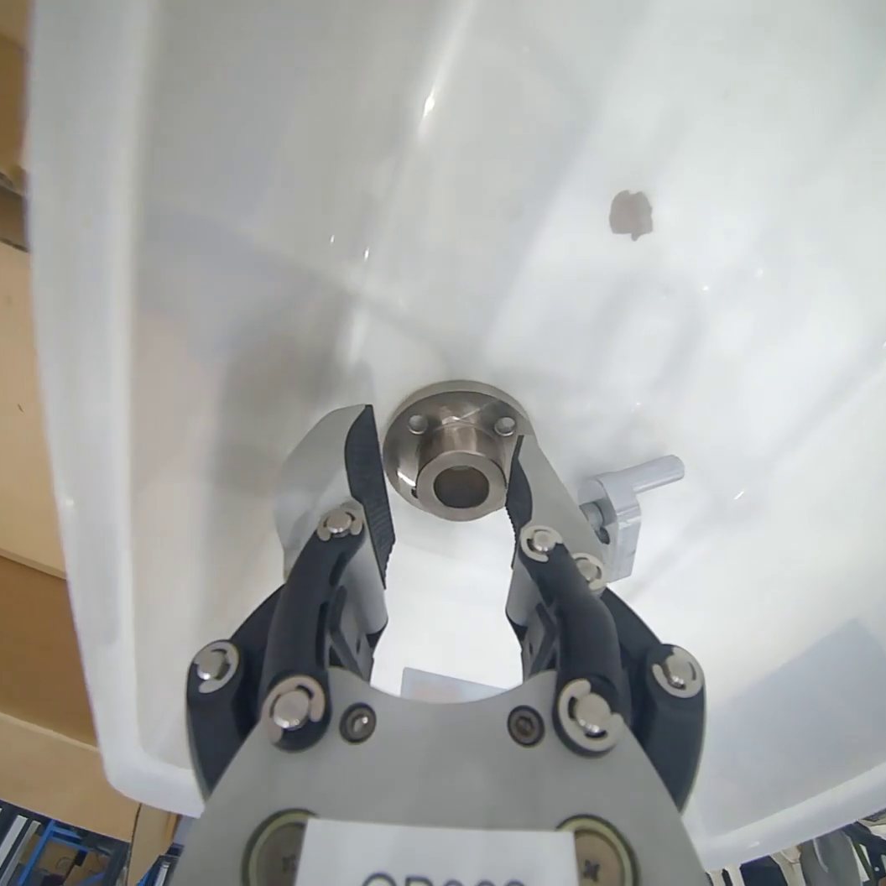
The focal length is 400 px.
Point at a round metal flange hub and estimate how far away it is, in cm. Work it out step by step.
Position in the image: (449, 441)
Endpoints: (428, 511), (477, 383)
Apparent size = √((477 − 428)² + (511 − 383)²) = 137 px
Actual size ≈ 4.6 cm
Depth = focal length × actual size / apparent size = 400 × 4.6 / 137 = 13.4 cm
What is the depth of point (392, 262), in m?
0.114
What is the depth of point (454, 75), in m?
0.090
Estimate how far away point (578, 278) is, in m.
0.115
